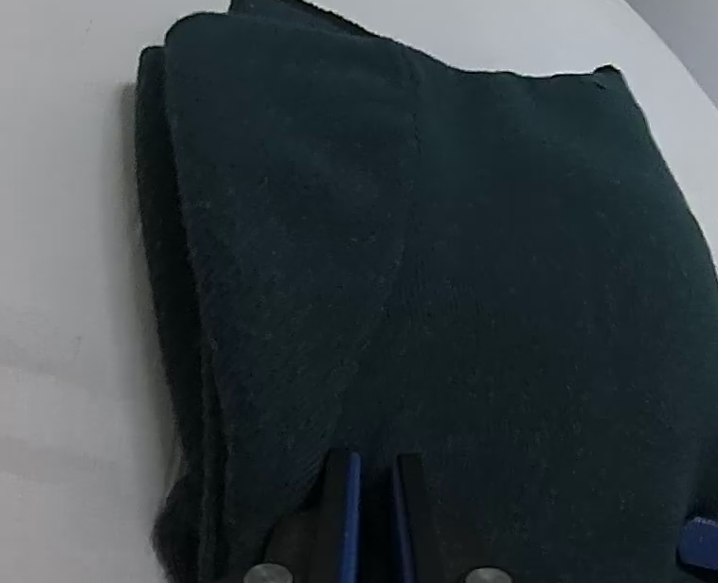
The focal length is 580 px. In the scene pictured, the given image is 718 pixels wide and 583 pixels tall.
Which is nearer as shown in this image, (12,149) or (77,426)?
(77,426)

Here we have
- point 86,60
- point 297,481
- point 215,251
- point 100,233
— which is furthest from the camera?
point 86,60

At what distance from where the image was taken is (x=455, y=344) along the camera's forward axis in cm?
13.9

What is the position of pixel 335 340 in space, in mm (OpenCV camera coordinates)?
(-5, 11, 125)

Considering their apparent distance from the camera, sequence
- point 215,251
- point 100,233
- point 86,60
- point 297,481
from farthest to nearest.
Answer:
point 86,60, point 100,233, point 215,251, point 297,481

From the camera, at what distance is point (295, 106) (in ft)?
0.53

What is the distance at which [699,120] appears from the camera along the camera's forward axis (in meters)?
0.71

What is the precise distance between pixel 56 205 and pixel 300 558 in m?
0.12

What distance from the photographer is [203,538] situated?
0.10 meters

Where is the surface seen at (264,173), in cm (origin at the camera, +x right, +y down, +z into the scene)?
(-2.4, -3.0, 14.2)

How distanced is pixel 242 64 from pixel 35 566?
5.84 inches

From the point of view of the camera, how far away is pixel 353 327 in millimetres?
129

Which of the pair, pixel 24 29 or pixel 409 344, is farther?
pixel 24 29

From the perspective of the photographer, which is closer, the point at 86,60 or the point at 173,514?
the point at 173,514

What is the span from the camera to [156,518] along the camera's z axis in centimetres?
11.7

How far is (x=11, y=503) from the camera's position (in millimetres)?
101

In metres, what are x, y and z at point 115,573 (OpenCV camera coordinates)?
(-0.052, 0.059, 0.105)

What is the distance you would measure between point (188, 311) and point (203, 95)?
0.06 metres

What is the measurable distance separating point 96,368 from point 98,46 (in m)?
0.14

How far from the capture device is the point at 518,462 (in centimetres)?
13.1

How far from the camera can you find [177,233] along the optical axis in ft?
0.46

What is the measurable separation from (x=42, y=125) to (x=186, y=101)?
0.179 ft

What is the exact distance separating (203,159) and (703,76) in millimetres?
2044
